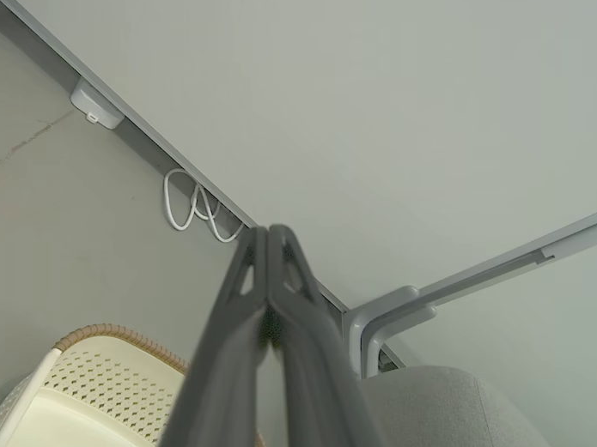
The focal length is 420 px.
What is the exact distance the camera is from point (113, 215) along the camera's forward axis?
27.27 inches

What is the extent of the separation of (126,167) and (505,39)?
66.2 cm

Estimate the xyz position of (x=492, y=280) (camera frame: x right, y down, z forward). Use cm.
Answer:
(41.4, 12.0, 91.5)

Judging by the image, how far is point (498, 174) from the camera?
29.82 inches

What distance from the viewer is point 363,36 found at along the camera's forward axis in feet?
2.059

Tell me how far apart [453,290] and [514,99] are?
0.445m

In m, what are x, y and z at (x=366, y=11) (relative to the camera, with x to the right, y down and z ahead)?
(0.100, -0.311, 0.606)

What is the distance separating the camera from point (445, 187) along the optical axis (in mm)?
783

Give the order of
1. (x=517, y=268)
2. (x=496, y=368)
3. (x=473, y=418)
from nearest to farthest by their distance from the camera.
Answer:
(x=473, y=418) → (x=517, y=268) → (x=496, y=368)

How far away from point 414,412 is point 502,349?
50.6 cm

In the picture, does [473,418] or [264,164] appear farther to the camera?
[264,164]

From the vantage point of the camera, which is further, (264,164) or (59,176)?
(264,164)

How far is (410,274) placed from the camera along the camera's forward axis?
36.64 inches

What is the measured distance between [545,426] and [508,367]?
1.044 ft

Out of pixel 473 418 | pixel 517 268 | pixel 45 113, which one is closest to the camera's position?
pixel 473 418

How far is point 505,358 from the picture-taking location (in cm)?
106.7

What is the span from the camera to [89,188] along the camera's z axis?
2.227ft

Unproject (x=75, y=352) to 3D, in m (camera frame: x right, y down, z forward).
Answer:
(-0.227, 0.132, 0.421)

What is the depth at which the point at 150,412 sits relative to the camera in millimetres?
512

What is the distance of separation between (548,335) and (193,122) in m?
0.926

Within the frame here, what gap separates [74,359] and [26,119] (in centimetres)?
42.1

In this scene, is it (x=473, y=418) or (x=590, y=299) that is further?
(x=590, y=299)

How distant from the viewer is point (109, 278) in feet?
2.079
